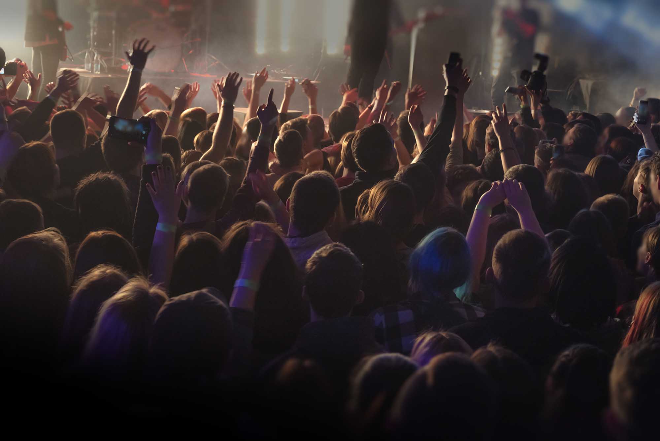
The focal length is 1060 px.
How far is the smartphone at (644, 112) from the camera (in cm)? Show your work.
Opposite edges: (642, 100), (643, 124)
Physical span parallel to the image plane ≈ 14.5 cm
Span in pixels = √((643 - 642)² + (124 - 100)²) = 24 px
Distance = focal length × physical span / span in pixels = 1060 × 14.5 / 24 = 640.4 cm
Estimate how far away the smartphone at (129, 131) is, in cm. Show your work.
Opposite edges: (108, 128), (150, 130)
Physical span parallel to the image plane ≈ 15.2 cm
Span in pixels = √((150 - 108)² + (130 - 128)²) = 42 px
Distance = focal length × physical span / span in pixels = 1060 × 15.2 / 42 = 383.6 cm
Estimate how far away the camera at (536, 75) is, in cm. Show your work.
Opposite edges: (534, 53), (534, 92)
Physical span parallel to the image plane ≈ 26.8 cm
Span in pixels = 92 - 53 = 39 px
Distance = focal length × physical span / span in pixels = 1060 × 26.8 / 39 = 728.4 cm
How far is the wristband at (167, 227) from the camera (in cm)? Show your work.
Opposite edges: (156, 226), (176, 229)
Physical span parallel to the image plane ≈ 6.8 cm
Span in pixels = √((176 - 156)² + (229 - 226)²) = 20 px
Distance = focal length × physical span / span in pixels = 1060 × 6.8 / 20 = 360.4 cm
